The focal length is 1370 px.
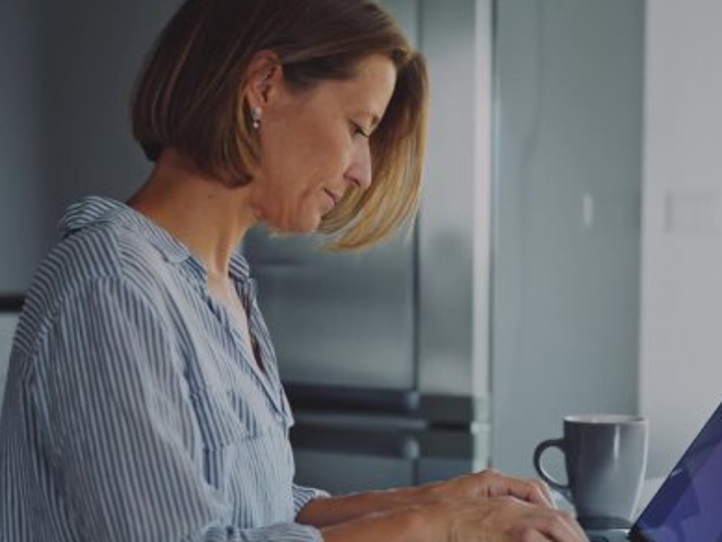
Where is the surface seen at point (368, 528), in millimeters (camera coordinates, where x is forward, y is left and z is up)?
(1091, -6, -205)

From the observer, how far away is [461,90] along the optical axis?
2.76m

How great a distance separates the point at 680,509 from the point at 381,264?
5.39ft

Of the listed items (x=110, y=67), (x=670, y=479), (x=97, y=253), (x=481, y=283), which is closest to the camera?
(x=97, y=253)

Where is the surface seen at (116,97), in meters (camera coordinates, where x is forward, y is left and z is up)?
(3.86, 0.69, 0.49)

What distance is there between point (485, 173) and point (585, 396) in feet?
1.72

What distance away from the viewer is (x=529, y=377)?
285cm

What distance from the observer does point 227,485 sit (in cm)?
114

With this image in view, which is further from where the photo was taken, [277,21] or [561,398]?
[561,398]

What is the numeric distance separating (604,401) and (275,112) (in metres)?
1.74

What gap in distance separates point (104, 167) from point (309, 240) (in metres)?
1.11

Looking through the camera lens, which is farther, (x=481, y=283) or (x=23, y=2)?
(x=23, y=2)

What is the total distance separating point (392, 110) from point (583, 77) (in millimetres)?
1378

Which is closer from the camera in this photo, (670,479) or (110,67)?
(670,479)

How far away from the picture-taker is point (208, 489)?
104cm

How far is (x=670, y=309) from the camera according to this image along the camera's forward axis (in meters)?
2.69

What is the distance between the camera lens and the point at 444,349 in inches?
110

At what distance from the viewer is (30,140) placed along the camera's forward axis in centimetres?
417

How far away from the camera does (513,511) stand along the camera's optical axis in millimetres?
1121

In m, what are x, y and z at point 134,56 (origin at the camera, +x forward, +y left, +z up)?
(3.81, 0.63, 0.59)

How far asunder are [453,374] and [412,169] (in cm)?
124

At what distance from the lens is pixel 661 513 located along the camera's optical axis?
1275 millimetres

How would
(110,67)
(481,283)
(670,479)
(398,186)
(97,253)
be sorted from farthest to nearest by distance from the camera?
(110,67) → (481,283) → (398,186) → (670,479) → (97,253)
